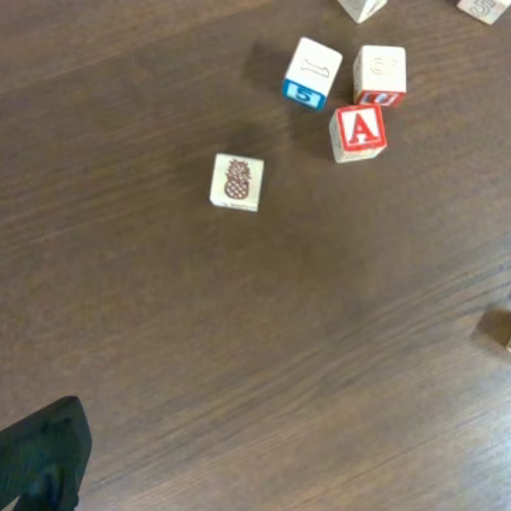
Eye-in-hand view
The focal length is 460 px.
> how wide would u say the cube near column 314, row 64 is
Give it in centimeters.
about 3.0 cm
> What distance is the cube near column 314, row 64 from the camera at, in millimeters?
about 300 mm
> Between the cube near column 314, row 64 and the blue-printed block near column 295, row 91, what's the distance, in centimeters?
about 2.2 cm
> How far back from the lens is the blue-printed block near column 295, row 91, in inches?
about 12.3 in
